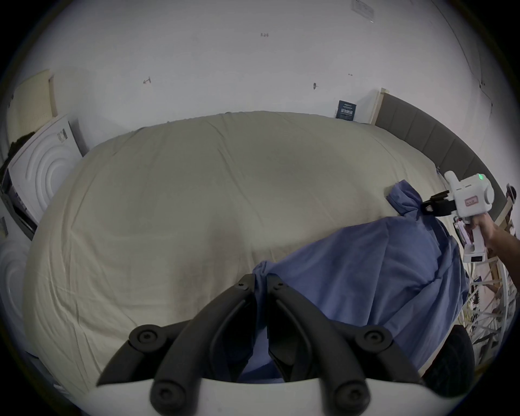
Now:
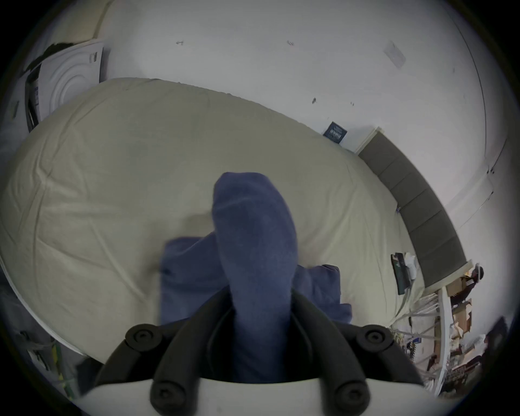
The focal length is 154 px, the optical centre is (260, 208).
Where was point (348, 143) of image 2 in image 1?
[361, 116]
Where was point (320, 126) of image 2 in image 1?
[330, 109]
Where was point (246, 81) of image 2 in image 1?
[239, 92]
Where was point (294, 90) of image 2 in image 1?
[292, 82]
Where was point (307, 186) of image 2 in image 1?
[382, 194]
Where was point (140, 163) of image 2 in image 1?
[203, 272]
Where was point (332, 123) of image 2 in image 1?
[340, 101]
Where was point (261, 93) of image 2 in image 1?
[260, 98]
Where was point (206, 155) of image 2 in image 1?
[280, 213]
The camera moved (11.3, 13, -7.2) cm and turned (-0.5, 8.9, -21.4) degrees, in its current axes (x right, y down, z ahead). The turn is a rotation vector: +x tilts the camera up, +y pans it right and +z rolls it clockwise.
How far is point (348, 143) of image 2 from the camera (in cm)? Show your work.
Match in image 1: (361, 116)
Lens distortion: too large to triangulate
Depth by eye ~ 111.7 cm
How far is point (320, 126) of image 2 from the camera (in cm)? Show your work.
Match in image 1: (330, 109)
Lens distortion: too large to triangulate
Depth by eye ~ 101.2 cm
